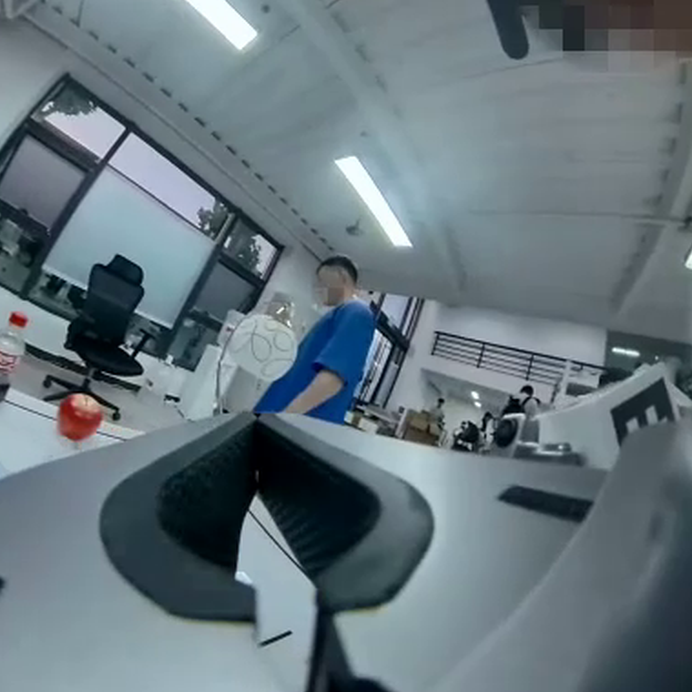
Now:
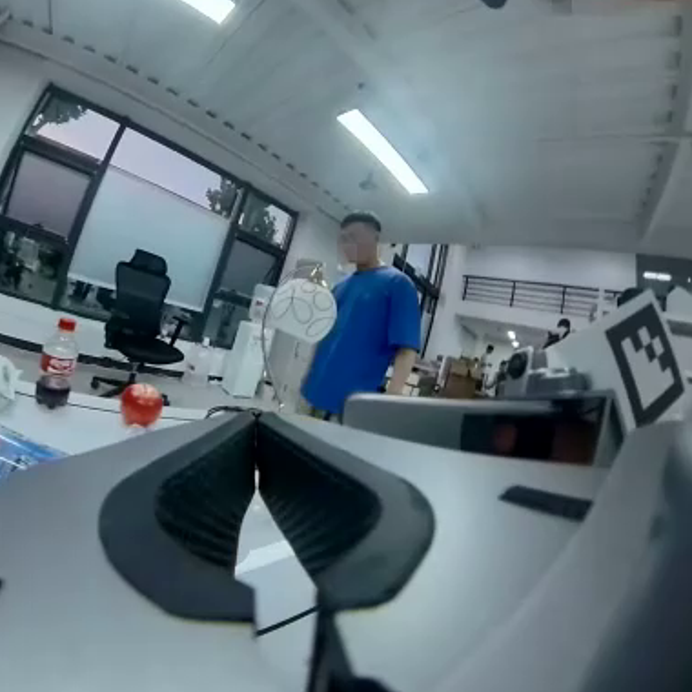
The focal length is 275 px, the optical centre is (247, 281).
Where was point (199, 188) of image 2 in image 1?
[192, 205]
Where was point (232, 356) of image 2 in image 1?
[193, 378]
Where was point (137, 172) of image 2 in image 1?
[134, 177]
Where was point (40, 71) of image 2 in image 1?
[60, 60]
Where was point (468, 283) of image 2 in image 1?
[439, 339]
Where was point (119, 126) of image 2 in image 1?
[124, 129]
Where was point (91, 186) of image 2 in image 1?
[85, 183]
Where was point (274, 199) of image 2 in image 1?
[262, 229]
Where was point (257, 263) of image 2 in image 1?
[235, 288]
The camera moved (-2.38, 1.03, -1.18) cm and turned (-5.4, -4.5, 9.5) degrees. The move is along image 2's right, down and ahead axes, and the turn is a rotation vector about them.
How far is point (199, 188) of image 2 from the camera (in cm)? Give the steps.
In image 1: (192, 205)
Lens distortion: small
Without the rotation = (192, 205) rotated by (5.4, 4.5, -9.5) degrees = (199, 186)
Disparity in y = 186 - 188 = -2 px, too small to triangulate
Estimated depth ≈ 320.7 cm
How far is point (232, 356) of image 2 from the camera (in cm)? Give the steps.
In image 1: (193, 378)
Lens distortion: small
Without the rotation = (193, 378) rotated by (5.4, 4.5, -9.5) degrees = (230, 354)
Disparity in x = 230 - 232 = -2 px, too small to triangulate
Estimated depth ≈ 312.6 cm
